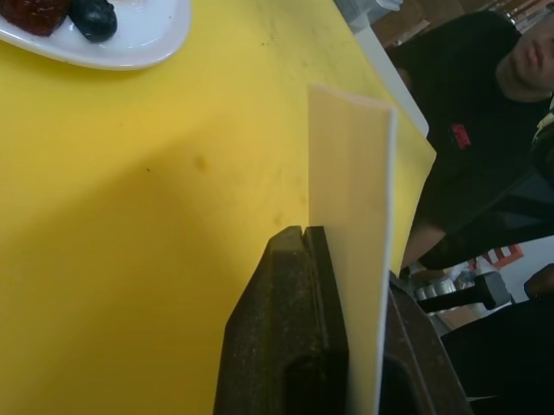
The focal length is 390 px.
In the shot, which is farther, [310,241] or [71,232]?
[71,232]

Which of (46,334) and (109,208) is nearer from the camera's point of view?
(46,334)

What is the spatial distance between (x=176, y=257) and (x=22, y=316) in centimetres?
4.4

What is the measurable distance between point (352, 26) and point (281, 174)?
345 millimetres

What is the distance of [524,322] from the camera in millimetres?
853

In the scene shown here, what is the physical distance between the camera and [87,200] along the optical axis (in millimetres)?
106

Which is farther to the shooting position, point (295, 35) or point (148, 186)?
point (295, 35)

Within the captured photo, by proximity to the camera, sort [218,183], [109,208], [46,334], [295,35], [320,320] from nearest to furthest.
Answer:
1. [320,320]
2. [46,334]
3. [109,208]
4. [218,183]
5. [295,35]

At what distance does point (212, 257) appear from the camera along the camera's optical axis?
132 millimetres

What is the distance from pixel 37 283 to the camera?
0.292 ft

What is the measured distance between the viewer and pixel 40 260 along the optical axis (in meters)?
0.091

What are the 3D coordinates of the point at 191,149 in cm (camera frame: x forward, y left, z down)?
(14.6, 3.2, -2.2)

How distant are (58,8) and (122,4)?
1.32 inches

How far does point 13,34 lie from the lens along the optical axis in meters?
0.093

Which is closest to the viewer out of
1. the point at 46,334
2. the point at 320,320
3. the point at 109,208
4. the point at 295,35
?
the point at 320,320

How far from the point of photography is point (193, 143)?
0.487 feet

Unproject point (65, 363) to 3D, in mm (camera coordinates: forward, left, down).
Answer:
(87, 47, 35)

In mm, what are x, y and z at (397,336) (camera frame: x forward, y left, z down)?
(61, -19, 20)

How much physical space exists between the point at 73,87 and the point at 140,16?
0.117 ft

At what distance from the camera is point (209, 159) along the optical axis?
152mm

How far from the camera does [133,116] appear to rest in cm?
13.1

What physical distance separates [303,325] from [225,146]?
0.376 feet

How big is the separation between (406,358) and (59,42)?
109 mm
